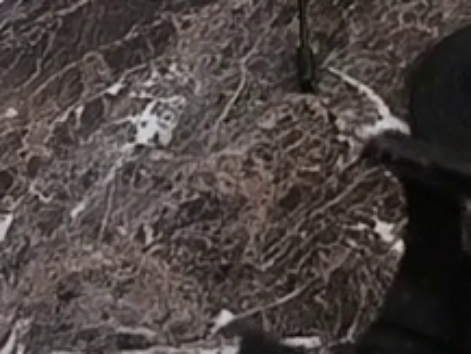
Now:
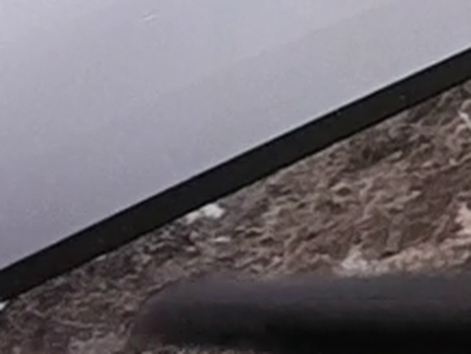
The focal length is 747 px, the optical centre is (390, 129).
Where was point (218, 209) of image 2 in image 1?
out of view
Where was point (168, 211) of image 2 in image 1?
out of view
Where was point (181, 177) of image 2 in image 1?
out of view
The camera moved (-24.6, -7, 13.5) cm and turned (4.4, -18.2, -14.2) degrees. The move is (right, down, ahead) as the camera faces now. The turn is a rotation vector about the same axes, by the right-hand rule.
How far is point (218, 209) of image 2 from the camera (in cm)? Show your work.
Same point in image 1: out of view, so can't triangulate
Depth ≈ 32.9 cm
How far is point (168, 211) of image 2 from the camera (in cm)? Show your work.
Same point in image 1: out of view, so can't triangulate
Depth ≈ 35.3 cm
